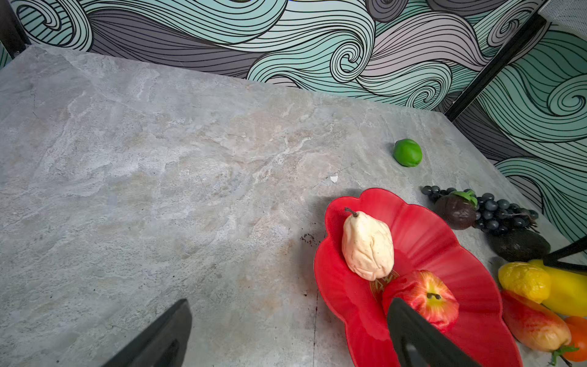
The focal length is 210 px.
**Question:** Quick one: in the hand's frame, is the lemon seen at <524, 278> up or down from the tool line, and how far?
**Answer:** 0.151 m down.

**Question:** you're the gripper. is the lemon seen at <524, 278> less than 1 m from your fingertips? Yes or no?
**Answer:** Yes.

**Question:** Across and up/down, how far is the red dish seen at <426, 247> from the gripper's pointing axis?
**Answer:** 0.219 m to the right; 0.134 m down.

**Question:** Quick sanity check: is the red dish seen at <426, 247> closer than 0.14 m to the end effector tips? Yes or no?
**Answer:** No.

